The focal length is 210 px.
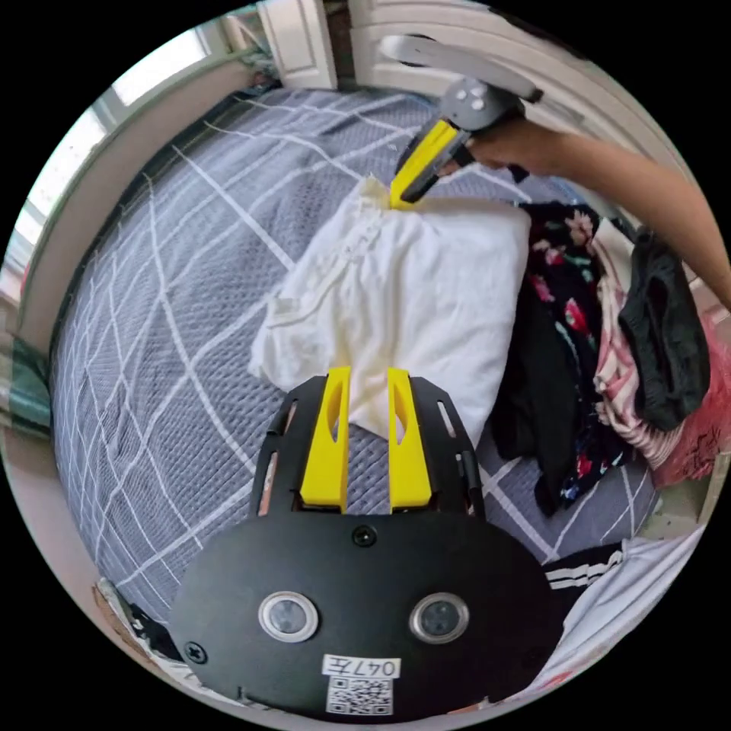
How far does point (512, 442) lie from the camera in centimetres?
21.1
